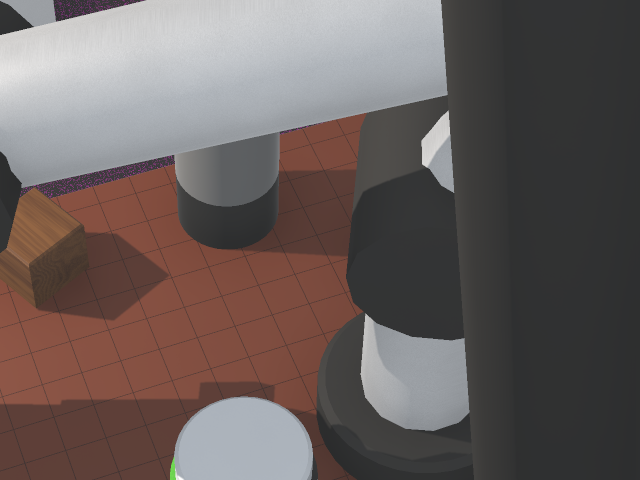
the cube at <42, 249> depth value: 975mm
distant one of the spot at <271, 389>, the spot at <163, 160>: The spot at <163, 160>
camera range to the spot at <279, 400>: 967mm
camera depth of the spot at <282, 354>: 986mm
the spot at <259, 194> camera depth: 1001mm
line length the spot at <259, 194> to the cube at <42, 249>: 126mm
